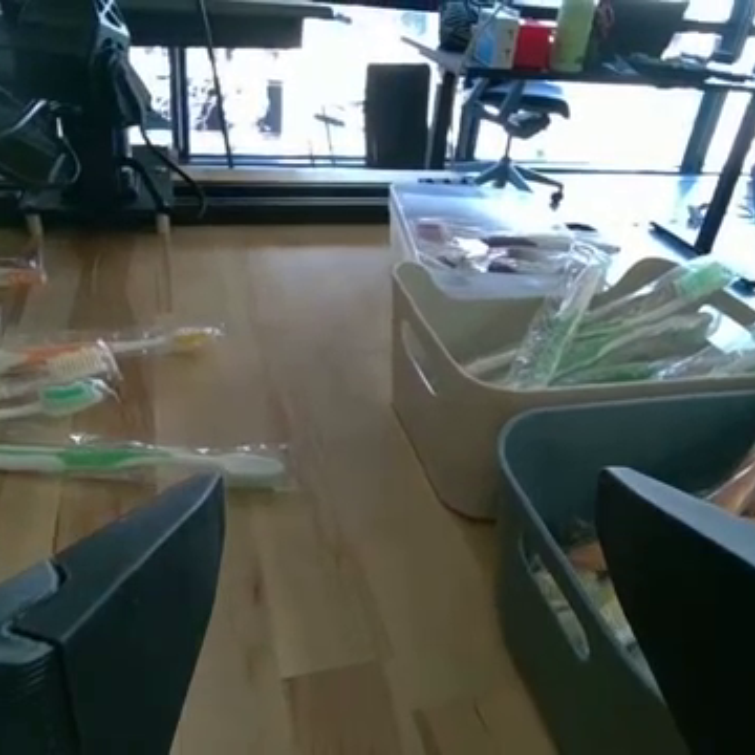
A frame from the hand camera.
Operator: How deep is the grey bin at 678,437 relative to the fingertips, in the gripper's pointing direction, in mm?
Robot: 173
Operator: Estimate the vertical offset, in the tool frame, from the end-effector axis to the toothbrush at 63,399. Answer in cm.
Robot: 8.7 down
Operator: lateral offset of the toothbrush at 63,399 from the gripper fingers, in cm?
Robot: 17.4 left
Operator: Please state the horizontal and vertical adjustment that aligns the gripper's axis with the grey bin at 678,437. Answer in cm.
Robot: 12.8 right and 7.2 down
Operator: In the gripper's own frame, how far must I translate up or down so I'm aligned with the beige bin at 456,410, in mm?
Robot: 63 down
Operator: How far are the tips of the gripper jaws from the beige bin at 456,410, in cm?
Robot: 19.5
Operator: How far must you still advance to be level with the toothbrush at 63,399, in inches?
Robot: 9.9
